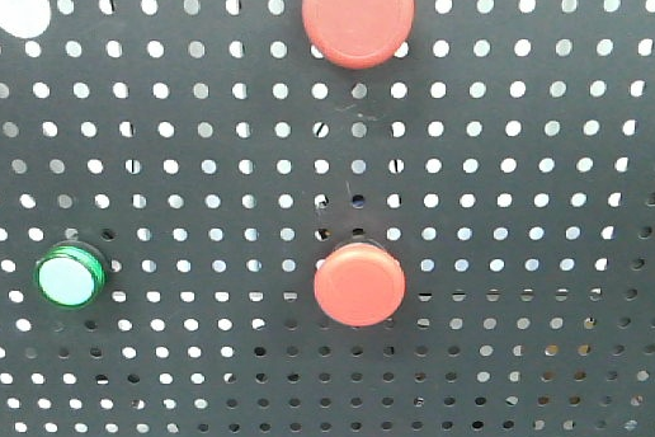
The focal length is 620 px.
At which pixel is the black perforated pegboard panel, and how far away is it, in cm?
(183, 121), 25.5 cm
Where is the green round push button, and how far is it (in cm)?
(69, 276), 27.3 cm
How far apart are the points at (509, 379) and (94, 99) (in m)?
0.230
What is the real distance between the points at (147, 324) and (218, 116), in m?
0.108
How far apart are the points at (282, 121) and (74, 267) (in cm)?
11.1
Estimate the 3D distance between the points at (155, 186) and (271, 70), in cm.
7.0
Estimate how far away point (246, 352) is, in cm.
30.4
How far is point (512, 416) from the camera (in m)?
0.325
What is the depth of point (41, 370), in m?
0.310
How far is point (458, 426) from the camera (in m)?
0.327
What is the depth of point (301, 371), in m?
0.310
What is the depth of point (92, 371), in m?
0.311
